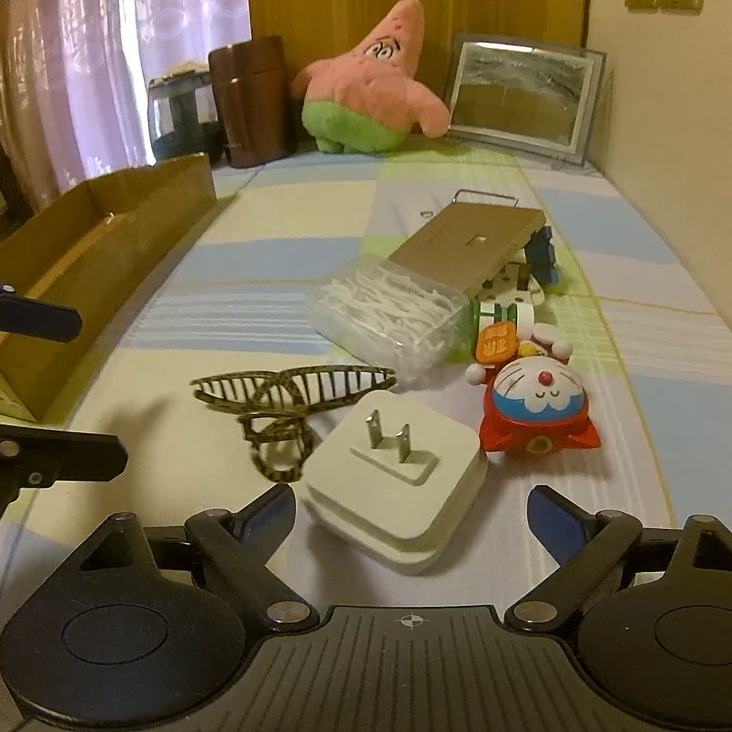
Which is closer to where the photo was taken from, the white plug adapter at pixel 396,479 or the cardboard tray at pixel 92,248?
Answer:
Should be the white plug adapter.
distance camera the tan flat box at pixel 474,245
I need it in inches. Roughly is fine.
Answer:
The depth is 10 inches.
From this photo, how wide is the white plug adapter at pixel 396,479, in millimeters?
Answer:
That'd be about 63 millimeters.
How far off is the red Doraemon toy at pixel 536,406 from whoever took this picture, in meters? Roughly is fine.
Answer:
That's 0.16 meters.
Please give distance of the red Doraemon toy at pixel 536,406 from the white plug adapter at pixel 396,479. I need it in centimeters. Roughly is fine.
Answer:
Looks like 6 centimeters.
